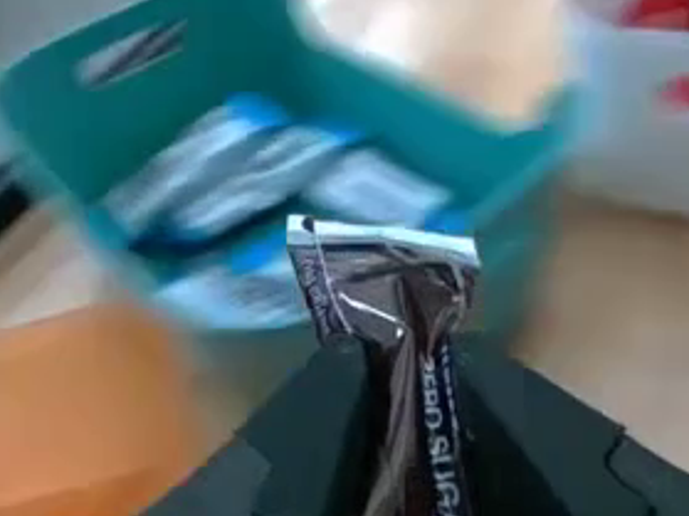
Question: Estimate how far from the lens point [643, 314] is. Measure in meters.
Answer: 0.279

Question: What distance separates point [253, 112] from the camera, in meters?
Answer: 0.342

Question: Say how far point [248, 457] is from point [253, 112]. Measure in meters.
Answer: 0.285

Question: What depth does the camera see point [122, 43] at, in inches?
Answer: 13.3

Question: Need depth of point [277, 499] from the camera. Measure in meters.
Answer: 0.063

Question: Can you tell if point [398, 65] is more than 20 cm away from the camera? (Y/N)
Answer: Y.

